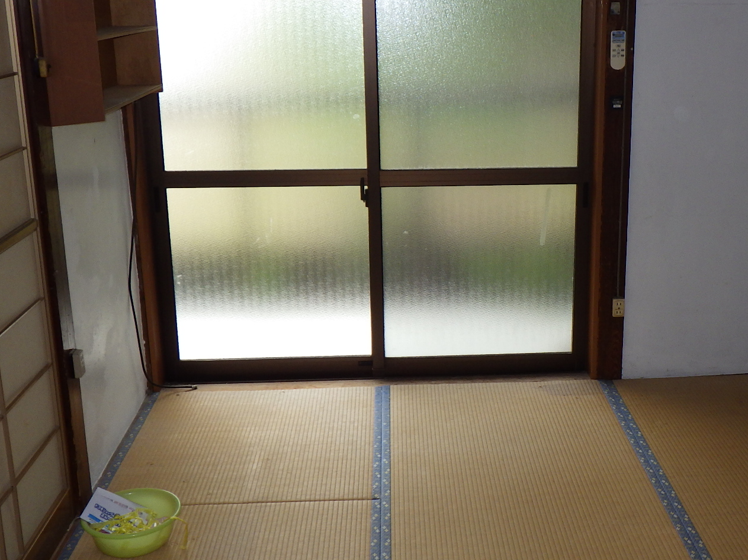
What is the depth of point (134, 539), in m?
2.711
